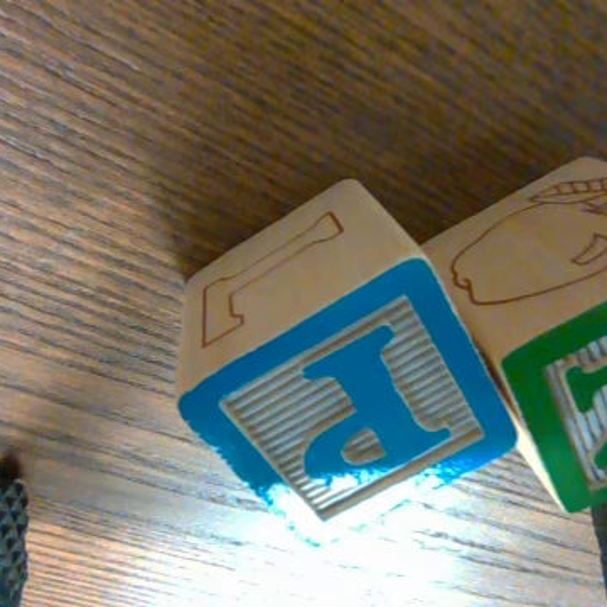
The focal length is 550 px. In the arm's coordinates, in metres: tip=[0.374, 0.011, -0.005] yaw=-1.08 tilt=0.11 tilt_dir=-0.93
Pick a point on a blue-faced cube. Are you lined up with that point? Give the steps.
Blue-faced cube: at (341, 397)
Spot straight below the gripper: (280, 467)
Gap right in the picture ≈ 0.004 m
Gap up in the picture ≈ 0.037 m
Picture right, in the arm's axes = (cos(yaw), sin(yaw)) = (cos(-1.08), sin(-1.08)) = (0.471, -0.882)
Picture up, in the arm's axes = (-sin(yaw), cos(yaw)) = (0.882, 0.471)
Move = gap right × picture right + gap up × picture up = 0.004 × (0.471, -0.882) + 0.037 × (0.882, 0.471) = (0.035, 0.014) m
Target = tip + move = (0.374, 0.011) + (0.035, 0.014) = (0.409, 0.025) m
Distance to move = √(0.035² + 0.014²) = 0.038 m
Lined up (within 0.02 m)? 0.038 ≥ 0.02, so no
